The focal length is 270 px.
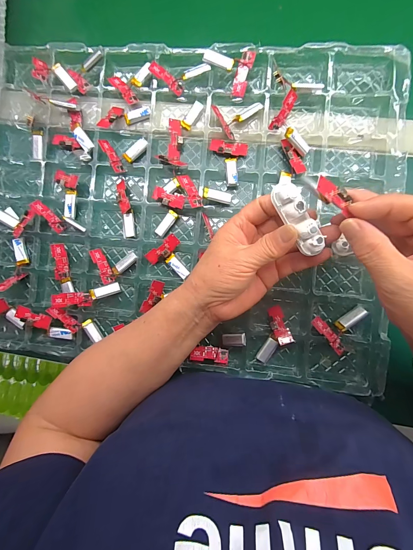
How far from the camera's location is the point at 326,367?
1.019ft

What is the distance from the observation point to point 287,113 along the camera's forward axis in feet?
1.002

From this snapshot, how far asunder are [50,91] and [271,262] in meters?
0.336

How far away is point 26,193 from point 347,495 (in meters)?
0.438

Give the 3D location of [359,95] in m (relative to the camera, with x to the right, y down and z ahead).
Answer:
(0.167, -0.198, 0.298)

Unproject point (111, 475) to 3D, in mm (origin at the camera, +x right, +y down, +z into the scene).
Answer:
(-72, 152, 207)

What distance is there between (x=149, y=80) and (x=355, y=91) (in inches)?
9.32

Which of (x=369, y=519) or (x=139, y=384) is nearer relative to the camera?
(x=369, y=519)

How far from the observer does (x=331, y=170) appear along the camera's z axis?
0.313 meters

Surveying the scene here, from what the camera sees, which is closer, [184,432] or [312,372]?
[184,432]

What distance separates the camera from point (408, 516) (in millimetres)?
191

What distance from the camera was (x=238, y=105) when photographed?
31.6 cm

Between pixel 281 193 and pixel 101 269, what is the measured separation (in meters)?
0.221

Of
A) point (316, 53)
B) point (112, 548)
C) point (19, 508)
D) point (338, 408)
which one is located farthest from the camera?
point (316, 53)

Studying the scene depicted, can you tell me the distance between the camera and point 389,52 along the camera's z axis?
0.287 meters

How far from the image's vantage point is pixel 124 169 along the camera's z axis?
327mm

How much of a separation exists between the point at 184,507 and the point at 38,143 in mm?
399

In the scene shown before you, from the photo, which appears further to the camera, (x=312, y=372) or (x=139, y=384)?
(x=312, y=372)

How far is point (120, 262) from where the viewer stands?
32.5cm

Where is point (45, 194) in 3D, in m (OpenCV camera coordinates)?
(-0.200, -0.100, 0.329)

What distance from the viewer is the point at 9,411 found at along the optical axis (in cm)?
39.6

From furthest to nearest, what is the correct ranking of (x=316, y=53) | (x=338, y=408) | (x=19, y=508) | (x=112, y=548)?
(x=316, y=53), (x=338, y=408), (x=19, y=508), (x=112, y=548)

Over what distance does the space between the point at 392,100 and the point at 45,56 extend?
40.8 cm
